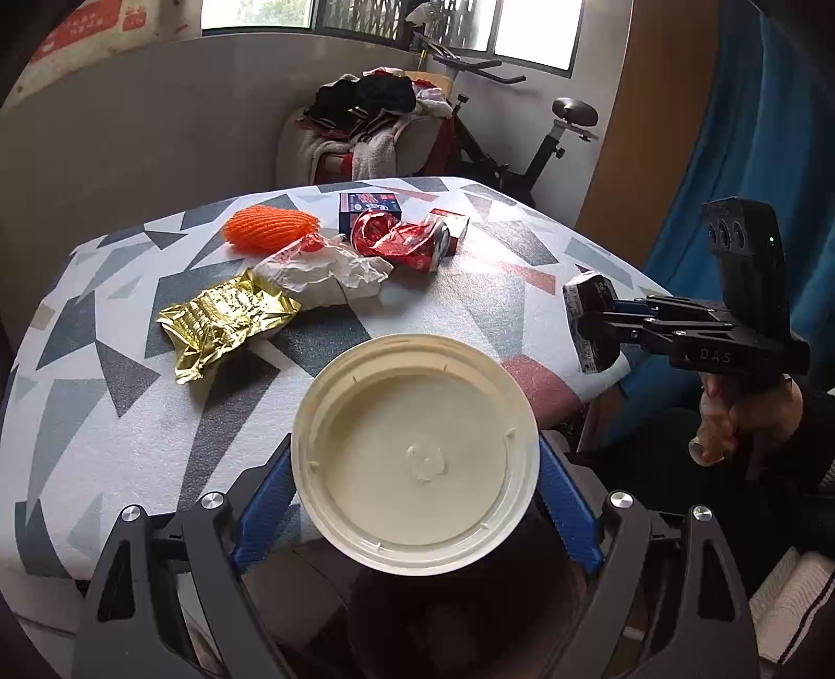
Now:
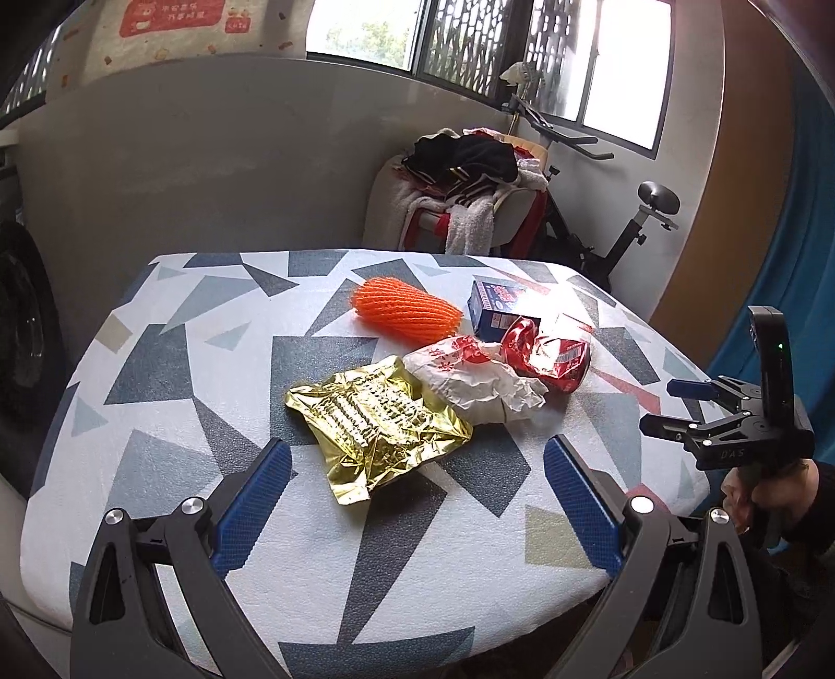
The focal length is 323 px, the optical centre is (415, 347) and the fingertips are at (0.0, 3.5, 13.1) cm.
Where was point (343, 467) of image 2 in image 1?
[185, 356]
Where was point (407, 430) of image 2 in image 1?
[240, 316]
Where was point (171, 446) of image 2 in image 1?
[78, 382]
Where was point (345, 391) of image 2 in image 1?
[200, 300]
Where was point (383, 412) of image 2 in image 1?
[226, 308]
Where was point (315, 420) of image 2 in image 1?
[174, 328]
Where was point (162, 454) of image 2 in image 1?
[71, 390]
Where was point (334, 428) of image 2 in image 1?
[185, 330]
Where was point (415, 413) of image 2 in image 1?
[251, 303]
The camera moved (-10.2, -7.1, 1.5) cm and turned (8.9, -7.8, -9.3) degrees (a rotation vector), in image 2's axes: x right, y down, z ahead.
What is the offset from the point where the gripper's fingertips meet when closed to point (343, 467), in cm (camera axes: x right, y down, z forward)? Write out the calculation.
In image 1: (185, 356)
Lens distortion: too large to triangulate
Depth by eye ≈ 21.5 cm
Right of the camera ≈ -5.2 cm
Down from the camera ≈ 8.5 cm
Offset = (right, down, depth) - fingertips = (-5.2, 8.5, 21.5) - (0.0, 3.5, 13.1) = (-5.2, 5.0, 8.4) cm
Between the fingers? no
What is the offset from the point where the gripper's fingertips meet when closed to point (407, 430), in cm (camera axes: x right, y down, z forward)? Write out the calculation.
In image 1: (240, 316)
Lens distortion: too large to triangulate
Depth by eye ≈ 24.4 cm
Right of the camera = (x - centre x) · depth / focal length = (407 - 415) · 24.4 / 323 = -0.6 cm
Down from the camera = (y - centre y) · depth / focal length = (430 - 347) · 24.4 / 323 = 6.3 cm
Offset = (right, down, depth) - fingertips = (-0.6, 6.3, 24.4) - (0.0, 3.5, 13.1) = (-0.6, 2.8, 11.3) cm
Between the fingers? no
